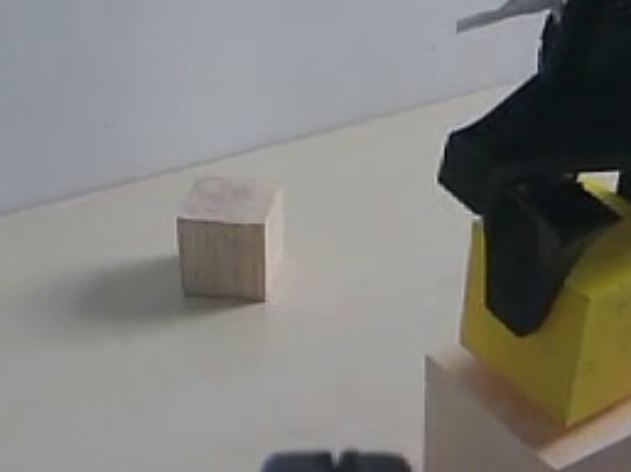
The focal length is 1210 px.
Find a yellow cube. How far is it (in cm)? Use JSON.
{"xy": [610, 338], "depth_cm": 42.8}
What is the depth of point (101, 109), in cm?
75.6
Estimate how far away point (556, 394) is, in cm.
43.6
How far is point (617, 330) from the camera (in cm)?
42.9
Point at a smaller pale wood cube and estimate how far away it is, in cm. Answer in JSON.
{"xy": [232, 220], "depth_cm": 64.9}
